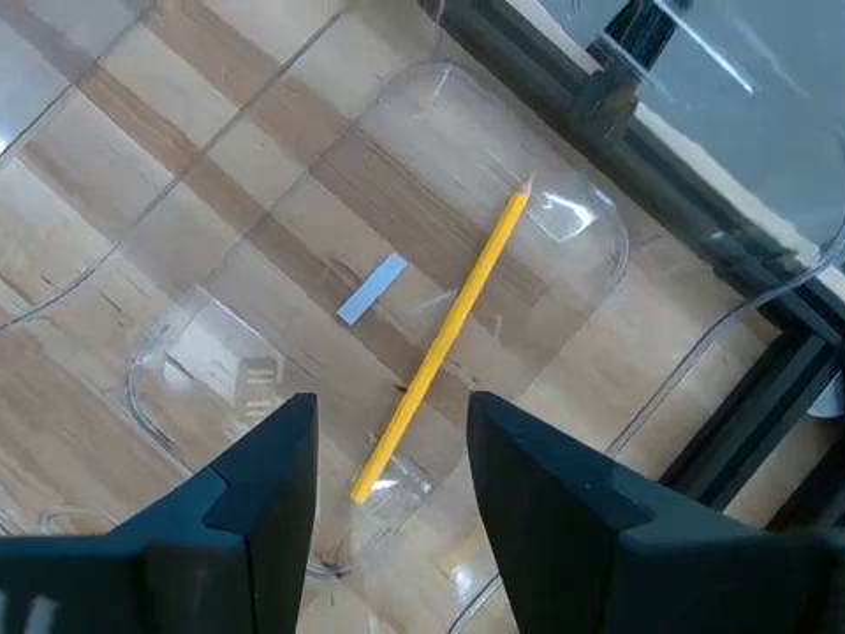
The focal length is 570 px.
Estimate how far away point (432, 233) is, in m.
0.278
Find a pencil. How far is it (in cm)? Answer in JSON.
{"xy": [516, 205], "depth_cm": 27.7}
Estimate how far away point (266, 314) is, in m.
0.274
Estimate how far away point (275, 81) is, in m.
0.278
